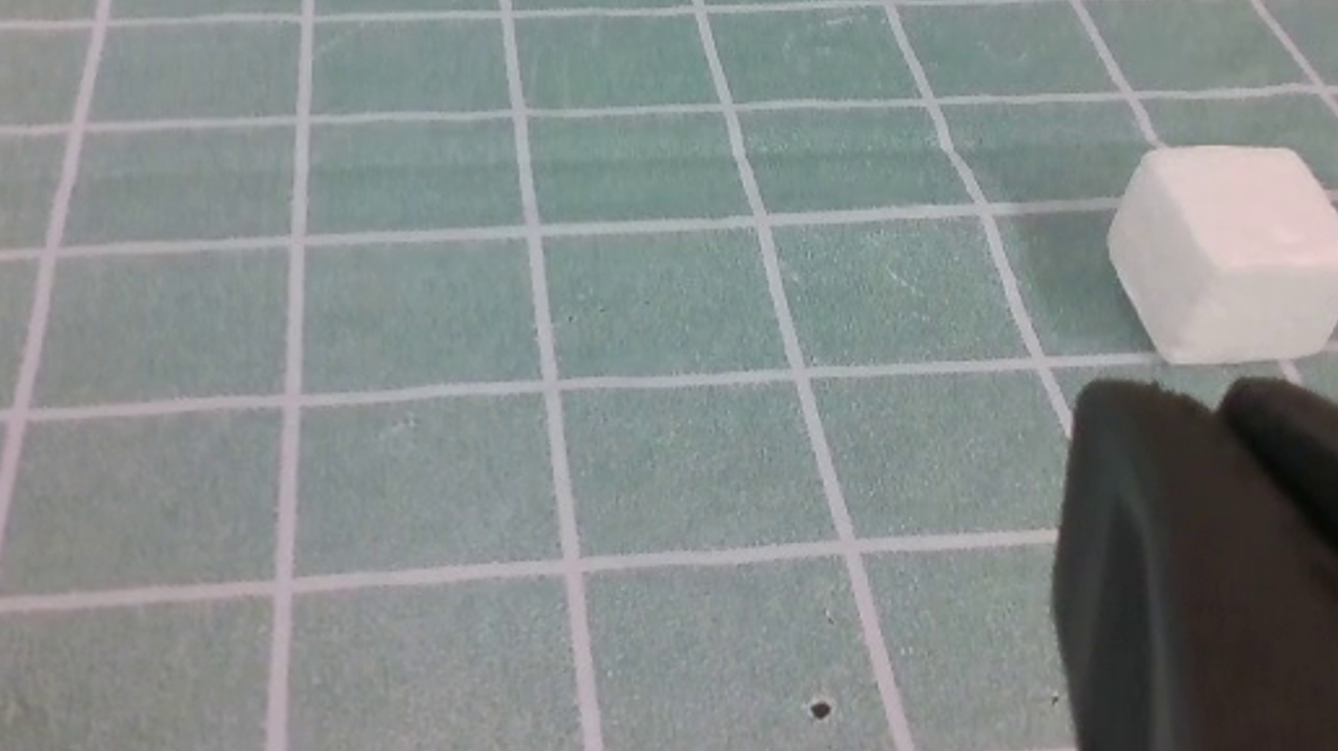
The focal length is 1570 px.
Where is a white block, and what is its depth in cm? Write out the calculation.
Location: (1235, 253)
Edge pixels: (1235, 146), (1235, 362)
Apparent span = 362 - 146 = 216 px
Actual span ~ 4.3 cm
Distance = focal length * actual span / apparent span = 1570 * 4.3 / 216 = 31.3 cm
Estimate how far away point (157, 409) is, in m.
0.289
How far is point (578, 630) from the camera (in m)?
0.258
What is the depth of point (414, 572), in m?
0.265
